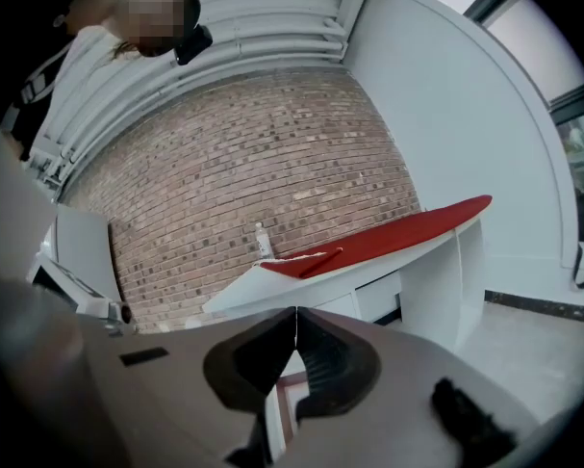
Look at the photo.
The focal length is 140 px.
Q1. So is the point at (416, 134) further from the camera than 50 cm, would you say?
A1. Yes.

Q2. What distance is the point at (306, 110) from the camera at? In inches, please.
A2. I'd say 38.8 in.

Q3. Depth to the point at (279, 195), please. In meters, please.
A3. 0.927 m.

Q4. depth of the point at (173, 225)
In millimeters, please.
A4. 867 mm, roughly.

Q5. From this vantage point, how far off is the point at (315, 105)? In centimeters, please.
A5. Close to 99.6 cm.

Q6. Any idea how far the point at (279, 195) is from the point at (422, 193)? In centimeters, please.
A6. That's roughly 117.0 cm.

